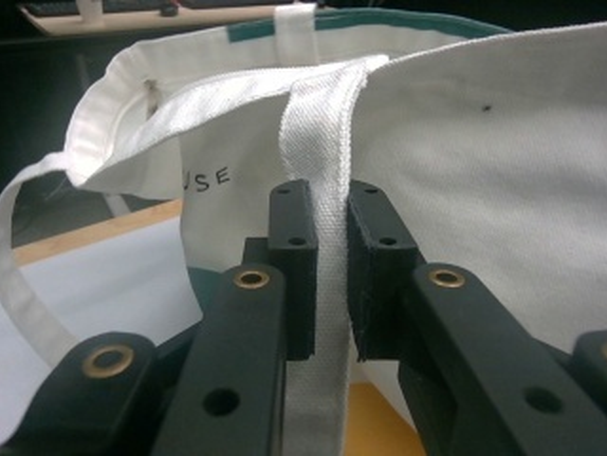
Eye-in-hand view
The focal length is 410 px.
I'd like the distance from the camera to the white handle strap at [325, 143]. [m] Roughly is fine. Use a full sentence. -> The white handle strap at [325, 143] lies at roughly 0.11 m from the camera.
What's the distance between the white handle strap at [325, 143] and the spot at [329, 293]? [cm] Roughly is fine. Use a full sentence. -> Taking depth into account, the white handle strap at [325, 143] and the spot at [329, 293] are 4 cm apart.
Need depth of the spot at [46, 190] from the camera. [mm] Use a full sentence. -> The depth of the spot at [46, 190] is 1796 mm.
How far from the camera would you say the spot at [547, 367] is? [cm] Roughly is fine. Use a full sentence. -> The estimated depth of the spot at [547, 367] from the camera is 6 cm.
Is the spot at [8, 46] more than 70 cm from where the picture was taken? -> yep
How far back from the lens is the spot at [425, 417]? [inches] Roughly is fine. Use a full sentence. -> From where the picture was taken, the spot at [425, 417] is about 3 in away.
